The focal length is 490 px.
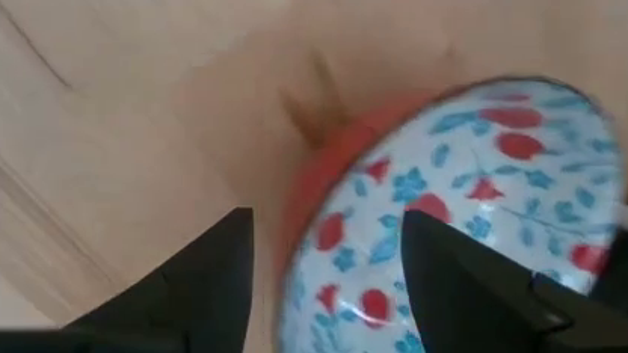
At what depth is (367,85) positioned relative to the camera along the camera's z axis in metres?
0.170

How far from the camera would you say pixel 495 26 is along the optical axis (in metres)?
0.184

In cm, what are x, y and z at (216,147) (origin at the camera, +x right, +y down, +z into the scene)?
(-3.2, -1.0, 15.6)

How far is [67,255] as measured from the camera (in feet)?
0.493

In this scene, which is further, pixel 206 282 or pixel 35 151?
pixel 35 151

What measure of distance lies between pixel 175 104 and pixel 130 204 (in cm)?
3.5

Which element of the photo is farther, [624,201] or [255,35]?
[624,201]

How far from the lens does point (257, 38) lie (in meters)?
0.147

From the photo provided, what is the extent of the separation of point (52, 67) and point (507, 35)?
15.8cm

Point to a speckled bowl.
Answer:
(424, 157)

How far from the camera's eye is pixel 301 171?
0.172 metres

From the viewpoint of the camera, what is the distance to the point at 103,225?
0.151 meters

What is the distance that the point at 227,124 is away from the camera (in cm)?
15.4

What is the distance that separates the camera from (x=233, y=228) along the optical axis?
0.301ft

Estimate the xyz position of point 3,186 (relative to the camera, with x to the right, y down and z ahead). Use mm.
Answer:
(-88, 3, 133)

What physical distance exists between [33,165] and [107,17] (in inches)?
1.85

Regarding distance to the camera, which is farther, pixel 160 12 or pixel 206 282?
pixel 160 12

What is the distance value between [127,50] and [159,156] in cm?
3.3
